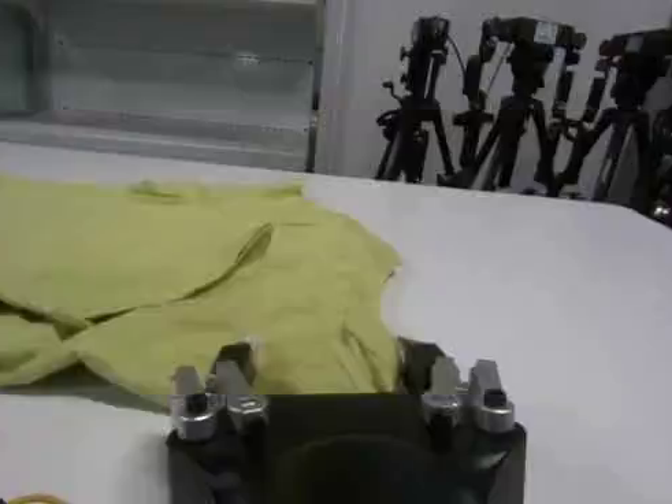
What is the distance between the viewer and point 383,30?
145.8 cm

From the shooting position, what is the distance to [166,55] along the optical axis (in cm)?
132.7

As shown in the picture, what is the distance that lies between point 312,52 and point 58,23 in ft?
2.48

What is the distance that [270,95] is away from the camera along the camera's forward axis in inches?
52.93

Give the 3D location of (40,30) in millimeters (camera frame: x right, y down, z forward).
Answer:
(-846, -631, 1266)

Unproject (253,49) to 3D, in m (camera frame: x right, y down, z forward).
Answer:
(-0.246, -0.600, 1.348)

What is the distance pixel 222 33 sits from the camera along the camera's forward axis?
133.5cm

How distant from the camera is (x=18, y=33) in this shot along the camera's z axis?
4.047 ft

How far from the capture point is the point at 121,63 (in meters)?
1.33

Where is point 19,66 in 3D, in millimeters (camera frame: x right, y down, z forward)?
(-920, -538, 1282)

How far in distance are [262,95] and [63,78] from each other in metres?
0.63

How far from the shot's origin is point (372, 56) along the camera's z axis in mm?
1488

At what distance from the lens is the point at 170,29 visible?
1.33 meters

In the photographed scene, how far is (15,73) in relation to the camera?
1286 mm
